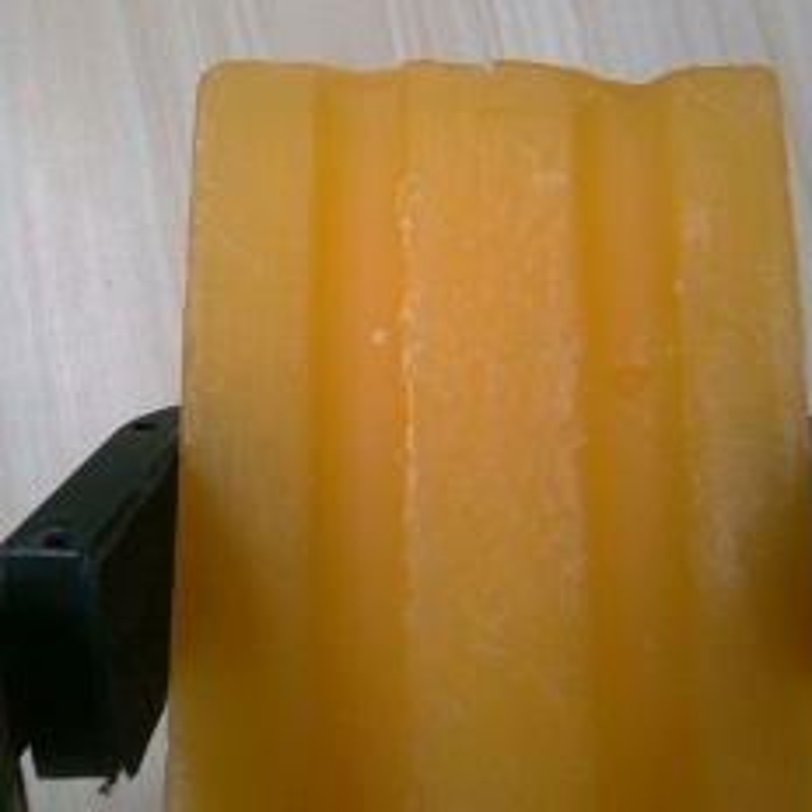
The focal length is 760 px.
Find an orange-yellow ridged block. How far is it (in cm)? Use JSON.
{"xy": [495, 593], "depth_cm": 7.8}
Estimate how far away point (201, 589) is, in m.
0.080
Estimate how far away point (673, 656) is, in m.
0.078
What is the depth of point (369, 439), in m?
0.081
